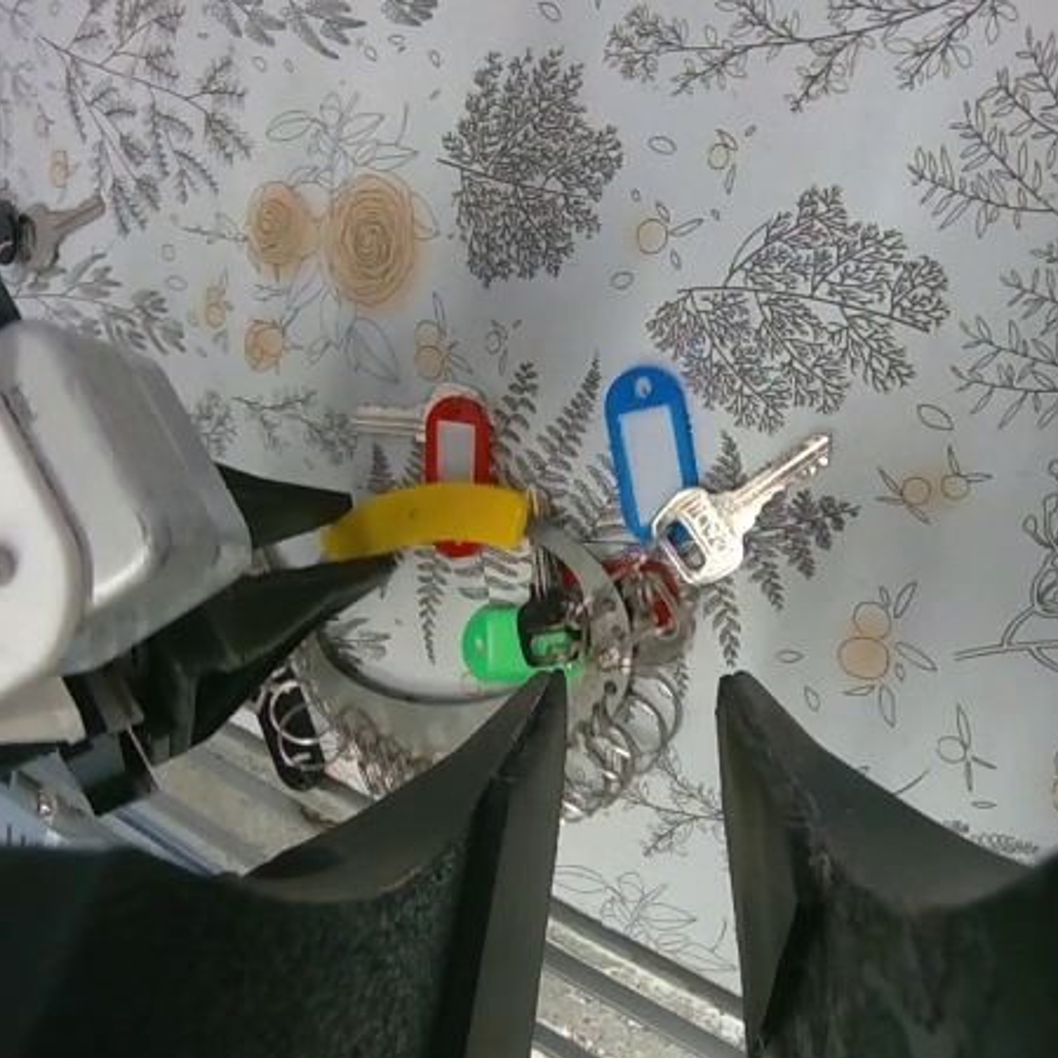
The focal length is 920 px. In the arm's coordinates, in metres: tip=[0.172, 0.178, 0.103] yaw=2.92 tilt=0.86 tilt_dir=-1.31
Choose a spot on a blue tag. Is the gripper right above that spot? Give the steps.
Blue tag: at (647, 417)
Going straight down, the gripper lands at: (827, 602)
Error right in the picture ~ -0.051 m
Error up in the picture ~ 0.047 m
Picture right, in the arm's axes = (cos(yaw), sin(yaw)) = (cos(2.92), sin(2.92)) = (-0.976, 0.220)
Picture up, in the arm's axes = (-sin(yaw), cos(yaw)) = (-0.220, -0.976)
Move = error right * picture right + error up * picture up = -0.051 * (-0.976, 0.220) + 0.047 * (-0.220, -0.976) = (0.039, -0.057) m
New position = tip + move = (0.172, 0.178) + (0.039, -0.057) = (0.211, 0.121) m
Distance to move = sqrt(0.039**2 + (-0.057)**2) = 0.069 m
Lined up (within 0.02 m)? 0.069 >= 0.02, so no
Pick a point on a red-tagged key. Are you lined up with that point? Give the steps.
Red-tagged key: at (459, 433)
Going straight down, the gripper lands at: (827, 602)
Error right in the picture ~ -0.111 m
Error up in the picture ~ 0.044 m
Picture right, in the arm's axes = (cos(yaw), sin(yaw)) = (cos(2.92), sin(2.92)) = (-0.976, 0.220)
Picture up, in the arm's axes = (-sin(yaw), cos(yaw)) = (-0.220, -0.976)
Move = error right * picture right + error up * picture up = -0.111 * (-0.976, 0.220) + 0.044 * (-0.220, -0.976) = (0.099, -0.067) m
New position = tip + move = (0.172, 0.178) + (0.099, -0.067) = (0.271, 0.111) m
Distance to move = sqrt(0.099**2 + (-0.067)**2) = 0.120 m
Lined up (within 0.02 m)? 0.120 >= 0.02, so no
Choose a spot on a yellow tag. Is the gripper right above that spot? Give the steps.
Yellow tag: at (438, 511)
Going straight down, the gripper lands at: (827, 602)
Error right in the picture ~ -0.112 m
Error up in the picture ~ 0.021 m
Picture right, in the arm's axes = (cos(yaw), sin(yaw)) = (cos(2.92), sin(2.92)) = (-0.976, 0.220)
Picture up, in the arm's axes = (-sin(yaw), cos(yaw)) = (-0.220, -0.976)
Move = error right * picture right + error up * picture up = -0.112 * (-0.976, 0.220) + 0.021 * (-0.220, -0.976) = (0.105, -0.045) m
New position = tip + move = (0.172, 0.178) + (0.105, -0.045) = (0.277, 0.133) m
Distance to move = sqrt(0.105**2 + (-0.045)**2) = 0.114 m
Lined up (within 0.02 m)? 0.114 >= 0.02, so no
